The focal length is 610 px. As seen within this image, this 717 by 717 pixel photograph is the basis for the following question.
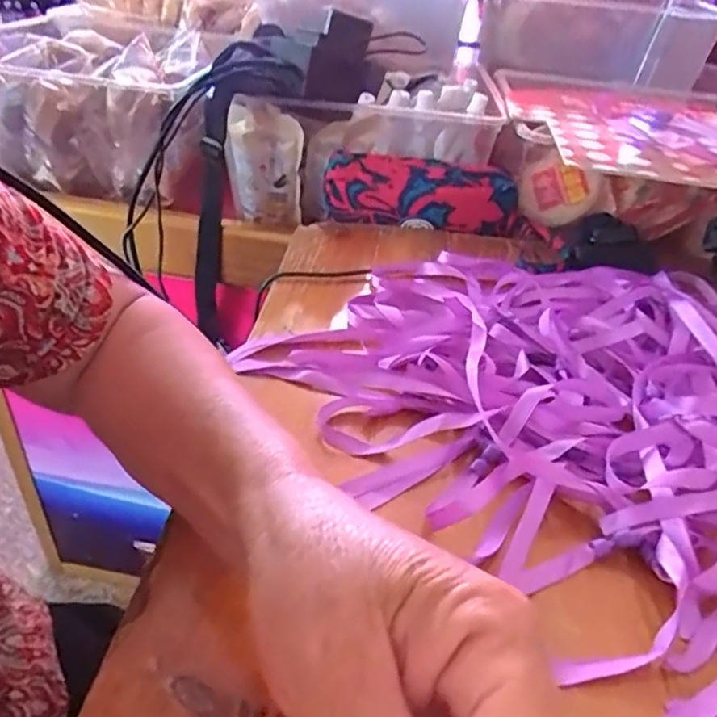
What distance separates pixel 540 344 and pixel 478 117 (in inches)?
11.56

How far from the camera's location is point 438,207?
23.07 inches

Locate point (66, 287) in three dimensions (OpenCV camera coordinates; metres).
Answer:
(-0.133, -0.033, 0.281)

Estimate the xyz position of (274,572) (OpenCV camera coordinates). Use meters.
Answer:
(-0.022, 0.056, 0.162)

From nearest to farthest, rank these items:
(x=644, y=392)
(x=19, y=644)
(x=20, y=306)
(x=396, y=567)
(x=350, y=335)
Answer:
(x=396, y=567), (x=20, y=306), (x=19, y=644), (x=644, y=392), (x=350, y=335)

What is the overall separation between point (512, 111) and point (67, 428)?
2.425ft

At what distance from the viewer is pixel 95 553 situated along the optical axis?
992 millimetres

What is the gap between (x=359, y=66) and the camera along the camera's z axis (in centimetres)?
64.7

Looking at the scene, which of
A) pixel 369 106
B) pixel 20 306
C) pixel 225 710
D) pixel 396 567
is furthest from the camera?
pixel 369 106

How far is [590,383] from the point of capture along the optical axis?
0.375m

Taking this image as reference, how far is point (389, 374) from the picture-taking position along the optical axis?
0.383 metres

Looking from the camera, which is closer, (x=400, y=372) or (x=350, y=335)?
(x=400, y=372)

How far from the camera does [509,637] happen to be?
0.138m

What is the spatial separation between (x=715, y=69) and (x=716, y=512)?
1.192 m

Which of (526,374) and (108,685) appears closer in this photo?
(108,685)

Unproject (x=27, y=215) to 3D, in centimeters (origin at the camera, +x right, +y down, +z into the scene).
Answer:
(-14.6, -6.3, 27.1)

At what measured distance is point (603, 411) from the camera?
1.172 ft

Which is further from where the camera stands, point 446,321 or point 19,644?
point 446,321

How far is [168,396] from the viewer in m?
0.276

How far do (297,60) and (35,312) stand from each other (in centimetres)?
42.8

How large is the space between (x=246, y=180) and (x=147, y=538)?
0.629m

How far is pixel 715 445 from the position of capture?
0.322m

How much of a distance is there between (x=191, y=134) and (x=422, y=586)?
60.7cm
